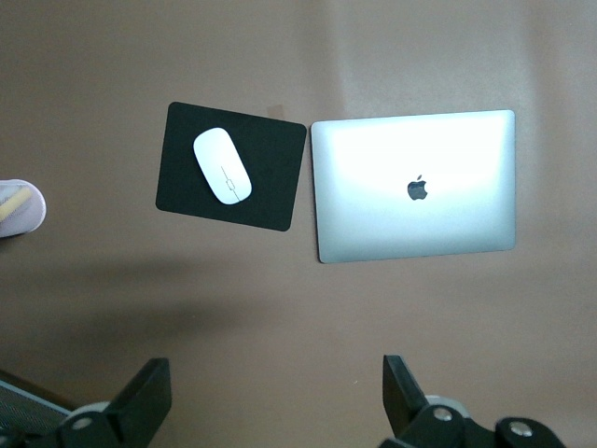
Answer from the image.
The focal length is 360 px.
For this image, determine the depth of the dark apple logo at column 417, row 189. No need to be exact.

54 cm

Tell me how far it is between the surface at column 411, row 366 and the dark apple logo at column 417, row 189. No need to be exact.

28 cm

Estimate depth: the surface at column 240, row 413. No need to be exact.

58 cm

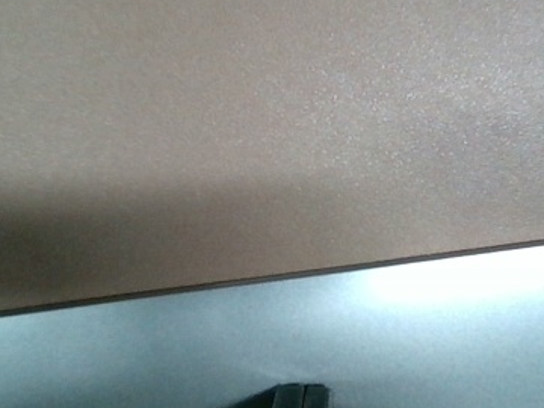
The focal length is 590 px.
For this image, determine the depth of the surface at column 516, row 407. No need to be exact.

16 cm

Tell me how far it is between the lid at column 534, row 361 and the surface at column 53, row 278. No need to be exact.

14 cm

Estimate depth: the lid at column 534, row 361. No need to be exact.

16 cm

